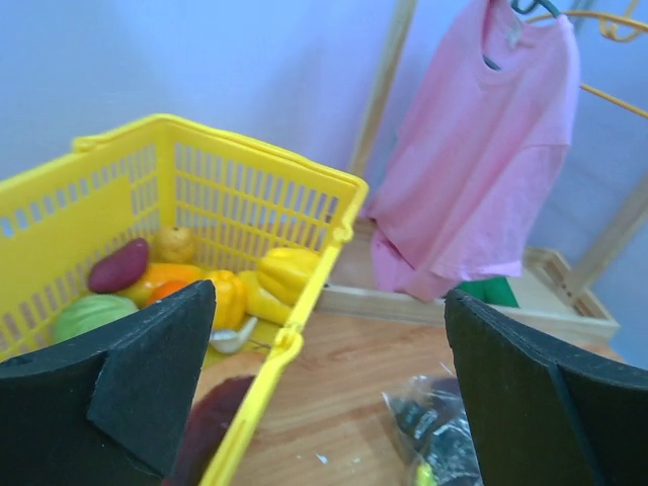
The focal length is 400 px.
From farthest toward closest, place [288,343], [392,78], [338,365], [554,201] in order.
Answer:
1. [554,201]
2. [338,365]
3. [392,78]
4. [288,343]

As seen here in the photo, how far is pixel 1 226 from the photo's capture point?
0.367 m

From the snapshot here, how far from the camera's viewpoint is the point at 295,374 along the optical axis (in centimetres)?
54.9

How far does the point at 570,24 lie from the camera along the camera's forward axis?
0.419m

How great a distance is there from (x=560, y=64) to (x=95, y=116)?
63.2cm

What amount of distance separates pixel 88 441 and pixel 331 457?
17.75 inches

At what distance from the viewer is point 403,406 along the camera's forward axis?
0.508 metres

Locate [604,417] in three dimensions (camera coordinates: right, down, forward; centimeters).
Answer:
(4.4, 2.7, 6.2)

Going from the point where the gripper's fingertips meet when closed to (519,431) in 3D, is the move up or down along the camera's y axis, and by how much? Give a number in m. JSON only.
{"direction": "down", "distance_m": 0.024}

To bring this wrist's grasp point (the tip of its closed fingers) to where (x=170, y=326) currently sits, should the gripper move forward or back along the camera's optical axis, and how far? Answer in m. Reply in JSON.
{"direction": "back", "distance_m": 0.039}

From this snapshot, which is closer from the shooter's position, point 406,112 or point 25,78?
point 25,78

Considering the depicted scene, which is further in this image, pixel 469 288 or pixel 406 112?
pixel 406 112

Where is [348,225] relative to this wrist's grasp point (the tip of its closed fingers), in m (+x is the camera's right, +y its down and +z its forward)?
(0.021, -0.041, 0.277)

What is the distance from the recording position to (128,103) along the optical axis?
606mm

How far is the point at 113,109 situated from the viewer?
1.980ft

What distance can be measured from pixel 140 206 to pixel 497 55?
21.20 inches

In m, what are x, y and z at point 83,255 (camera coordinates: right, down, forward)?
(-0.300, 0.011, 0.477)

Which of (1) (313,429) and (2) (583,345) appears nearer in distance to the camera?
(1) (313,429)

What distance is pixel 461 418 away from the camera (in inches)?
18.92

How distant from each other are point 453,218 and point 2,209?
0.504m

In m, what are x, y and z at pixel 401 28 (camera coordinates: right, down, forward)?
(0.090, -0.274, 0.494)

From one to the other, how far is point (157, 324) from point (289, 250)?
1.526 ft

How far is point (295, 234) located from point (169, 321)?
46.4 centimetres

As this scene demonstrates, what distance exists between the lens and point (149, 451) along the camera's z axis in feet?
0.326

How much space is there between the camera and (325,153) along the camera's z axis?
2.639 ft

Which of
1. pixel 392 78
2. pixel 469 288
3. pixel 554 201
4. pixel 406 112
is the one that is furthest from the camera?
pixel 554 201

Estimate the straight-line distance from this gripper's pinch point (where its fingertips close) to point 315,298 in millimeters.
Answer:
191
